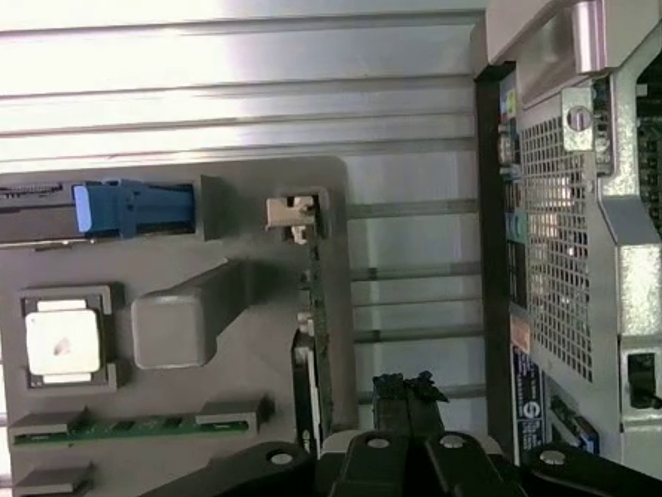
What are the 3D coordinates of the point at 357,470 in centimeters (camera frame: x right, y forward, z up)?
(0.5, 9.8, -3.7)

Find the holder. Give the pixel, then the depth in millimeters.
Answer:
(262, 188), 369 millimeters

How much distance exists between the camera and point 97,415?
380 mm

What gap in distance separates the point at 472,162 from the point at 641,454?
0.675ft

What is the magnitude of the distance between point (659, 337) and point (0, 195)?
0.244 metres

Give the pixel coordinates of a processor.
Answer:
[64, 341]

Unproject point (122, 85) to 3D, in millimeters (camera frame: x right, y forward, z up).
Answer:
(-130, 372, 102)

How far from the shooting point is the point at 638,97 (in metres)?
0.331

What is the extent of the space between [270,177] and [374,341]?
123 millimetres

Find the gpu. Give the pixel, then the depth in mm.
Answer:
[316, 360], 297 mm

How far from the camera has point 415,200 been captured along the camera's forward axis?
0.368 m

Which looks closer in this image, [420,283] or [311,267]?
[311,267]

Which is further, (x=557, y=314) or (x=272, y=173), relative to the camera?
(x=272, y=173)

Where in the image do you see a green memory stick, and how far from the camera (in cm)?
(143, 424), 36.8 cm

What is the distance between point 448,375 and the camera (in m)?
0.376

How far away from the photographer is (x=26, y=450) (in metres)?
0.382

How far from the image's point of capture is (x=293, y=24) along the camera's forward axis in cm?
36.3

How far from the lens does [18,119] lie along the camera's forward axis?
378 millimetres

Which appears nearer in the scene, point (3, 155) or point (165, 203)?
point (165, 203)

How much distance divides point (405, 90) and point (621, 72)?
0.170 meters

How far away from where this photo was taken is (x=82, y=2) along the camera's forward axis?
1.212 feet
